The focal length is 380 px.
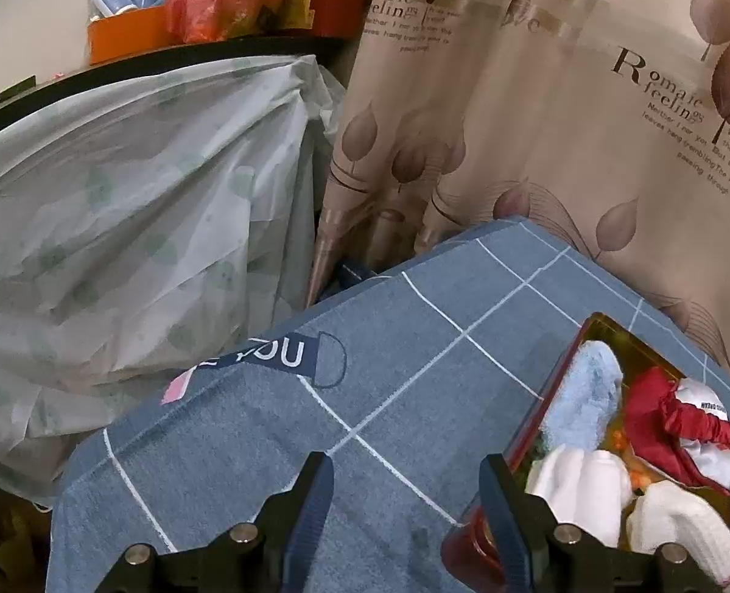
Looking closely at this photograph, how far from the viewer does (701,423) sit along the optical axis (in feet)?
0.504

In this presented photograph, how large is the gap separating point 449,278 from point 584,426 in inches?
7.05

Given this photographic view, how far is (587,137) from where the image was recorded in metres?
0.396

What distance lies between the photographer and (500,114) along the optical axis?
433 mm

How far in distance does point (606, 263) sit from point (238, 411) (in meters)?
0.483

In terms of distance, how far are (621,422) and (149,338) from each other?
65.0 cm

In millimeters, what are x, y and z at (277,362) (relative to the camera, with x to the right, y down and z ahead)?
(-56, 41, 231)

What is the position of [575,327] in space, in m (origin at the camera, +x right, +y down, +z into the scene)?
(0.208, 0.025, 0.330)

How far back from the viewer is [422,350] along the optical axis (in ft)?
0.880

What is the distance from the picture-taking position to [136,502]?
0.151 metres

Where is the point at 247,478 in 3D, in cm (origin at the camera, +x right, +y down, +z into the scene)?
(-6.6, 9.5, 17.6)

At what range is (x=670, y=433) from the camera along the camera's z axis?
163mm

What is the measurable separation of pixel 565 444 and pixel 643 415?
0.069m

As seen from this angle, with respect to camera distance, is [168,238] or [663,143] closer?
[663,143]

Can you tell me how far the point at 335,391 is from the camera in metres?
0.230

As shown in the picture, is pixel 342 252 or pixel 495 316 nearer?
pixel 495 316

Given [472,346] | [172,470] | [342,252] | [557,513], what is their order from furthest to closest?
[342,252] > [472,346] > [172,470] > [557,513]

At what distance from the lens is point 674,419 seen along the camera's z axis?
15.4cm

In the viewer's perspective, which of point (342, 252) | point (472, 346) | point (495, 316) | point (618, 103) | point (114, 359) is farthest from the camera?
point (342, 252)

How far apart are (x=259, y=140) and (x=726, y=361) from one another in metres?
0.781

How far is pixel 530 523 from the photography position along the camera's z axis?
6.8 centimetres

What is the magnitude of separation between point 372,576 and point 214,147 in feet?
1.886

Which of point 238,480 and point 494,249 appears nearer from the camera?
point 238,480
